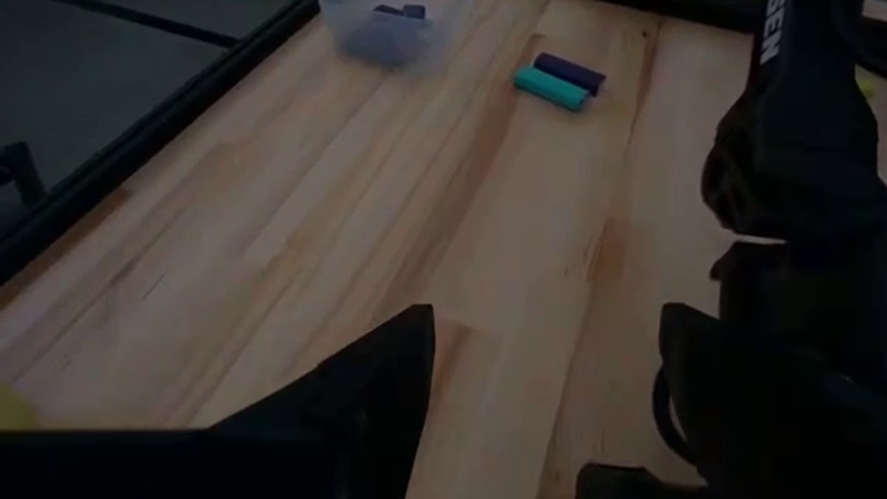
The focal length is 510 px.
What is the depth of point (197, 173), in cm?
42.3
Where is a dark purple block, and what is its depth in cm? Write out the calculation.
Position in the image: (561, 69)
Edge pixels: (538, 57), (599, 85)
Span in pixels = sqrt((599 - 538)^2 + (85 - 57)^2) = 67 px
Actual span: about 7.3 cm
Distance from the camera = focal length * actual span / span in pixels = 510 * 7.3 / 67 = 55.6 cm
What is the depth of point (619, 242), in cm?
40.9
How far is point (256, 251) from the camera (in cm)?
37.8
